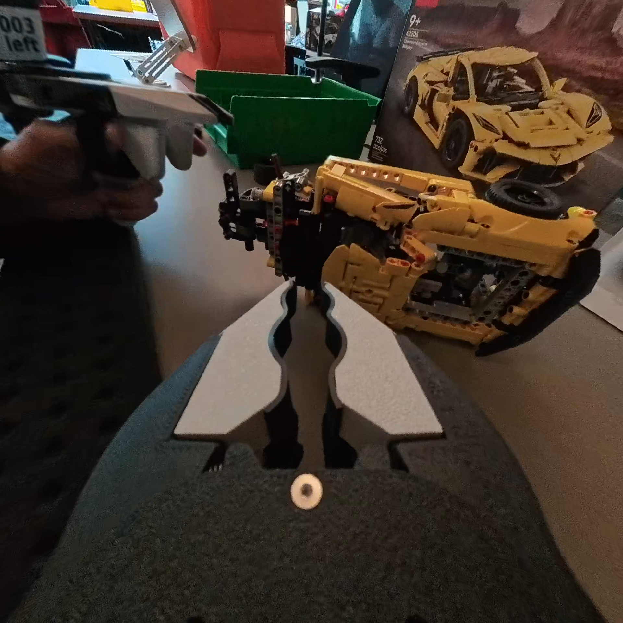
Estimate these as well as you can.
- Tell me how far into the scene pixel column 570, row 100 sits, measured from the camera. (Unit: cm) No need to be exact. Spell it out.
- Thirty-two centimetres
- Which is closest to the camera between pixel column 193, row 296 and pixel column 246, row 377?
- Pixel column 246, row 377
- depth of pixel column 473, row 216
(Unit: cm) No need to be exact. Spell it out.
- Sixteen centimetres
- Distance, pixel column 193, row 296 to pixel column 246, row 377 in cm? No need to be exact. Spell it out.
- Nineteen centimetres
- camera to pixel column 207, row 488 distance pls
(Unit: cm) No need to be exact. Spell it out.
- Five centimetres
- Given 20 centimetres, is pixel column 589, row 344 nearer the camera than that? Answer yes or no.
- No
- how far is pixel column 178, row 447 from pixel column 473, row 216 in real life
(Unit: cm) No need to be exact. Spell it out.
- Eighteen centimetres
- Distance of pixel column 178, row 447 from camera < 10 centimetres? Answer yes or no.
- Yes
